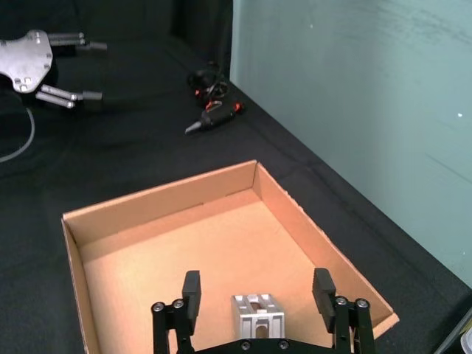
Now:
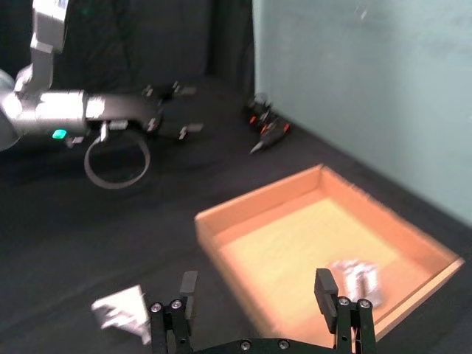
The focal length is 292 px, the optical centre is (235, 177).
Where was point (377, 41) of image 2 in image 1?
[365, 15]
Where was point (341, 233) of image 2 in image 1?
[264, 252]
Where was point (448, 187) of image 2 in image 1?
[419, 194]
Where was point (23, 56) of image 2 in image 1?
out of view
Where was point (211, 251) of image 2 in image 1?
[75, 265]
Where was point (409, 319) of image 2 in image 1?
out of view
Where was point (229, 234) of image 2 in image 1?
[117, 240]
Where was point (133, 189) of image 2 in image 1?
[17, 166]
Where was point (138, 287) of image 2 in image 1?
out of view
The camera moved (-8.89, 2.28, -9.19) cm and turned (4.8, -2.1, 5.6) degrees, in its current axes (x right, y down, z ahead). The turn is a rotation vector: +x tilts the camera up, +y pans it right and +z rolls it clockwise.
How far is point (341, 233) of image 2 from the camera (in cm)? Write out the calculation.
Match in image 1: (264, 252)
Lens distortion: small
Without the rotation = (264, 252) rotated by (-4.8, 2.1, -5.6) degrees = (284, 275)
Disparity in x = 284 - 341 = -57 px
Pixels from centre = 284 - 235 = 49 px
Depth = (focal length · move right - pixels from centre · move ahead) / disparity = (292 · (-8.89) - 49 · (-9.19)) / (-57) = (-2595.88 - (-450.31)) / (-57) = -2145.57 / (-57) = 37.6 cm
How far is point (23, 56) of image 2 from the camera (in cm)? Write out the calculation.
Match in image 1: out of view, so can't triangulate
Depth ≈ 73.0 cm
